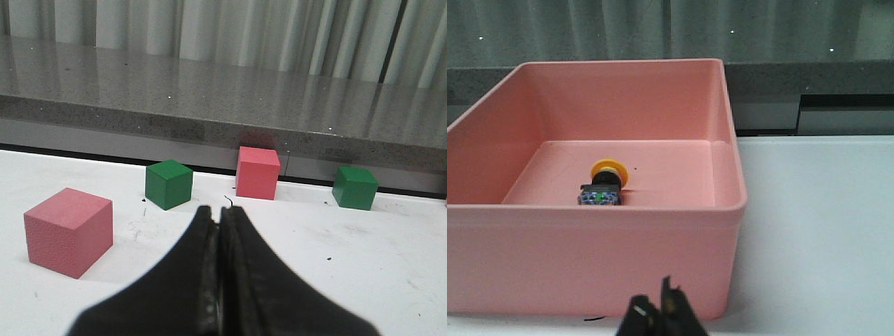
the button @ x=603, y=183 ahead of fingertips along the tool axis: 30.7 centimetres
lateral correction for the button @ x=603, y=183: left
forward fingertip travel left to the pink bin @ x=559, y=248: 15.6 centimetres
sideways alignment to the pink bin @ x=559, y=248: left 6.2 centimetres
